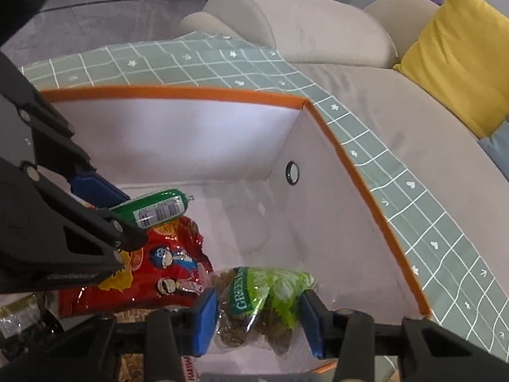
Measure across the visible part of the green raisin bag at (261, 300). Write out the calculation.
Real size ~ 3.2 cm
Edge pixels: (257, 338), (265, 268)
Apparent size = sqrt((265 - 257)**2 + (338 - 268)**2) = 70 px
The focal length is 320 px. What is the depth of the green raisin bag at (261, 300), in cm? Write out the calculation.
Depth = focal length * real size / apparent size = 320 * 3.2 / 70 = 14.6 cm
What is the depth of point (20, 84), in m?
0.121
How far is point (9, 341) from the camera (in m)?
0.160
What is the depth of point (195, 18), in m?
0.666
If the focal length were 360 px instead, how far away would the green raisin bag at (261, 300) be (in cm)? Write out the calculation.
Depth = focal length * real size / apparent size = 360 * 3.2 / 70 = 16.5 cm
